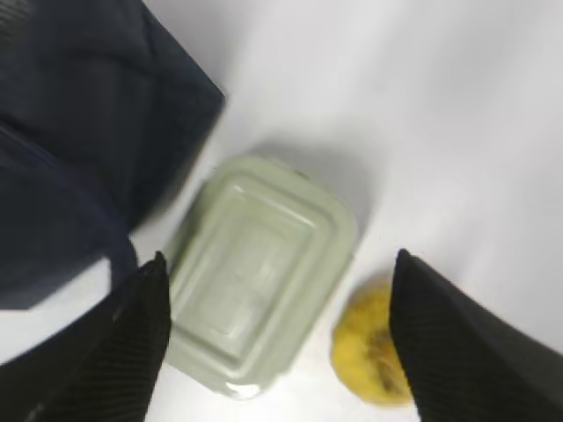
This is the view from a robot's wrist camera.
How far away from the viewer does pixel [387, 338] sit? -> Estimated at 232 millimeters.
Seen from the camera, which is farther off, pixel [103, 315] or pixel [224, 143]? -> The more distant is pixel [224, 143].
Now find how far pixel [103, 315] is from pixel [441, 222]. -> I'd say 248 millimeters.
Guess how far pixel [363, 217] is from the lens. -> It's about 299 millimeters away.
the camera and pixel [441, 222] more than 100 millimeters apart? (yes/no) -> yes
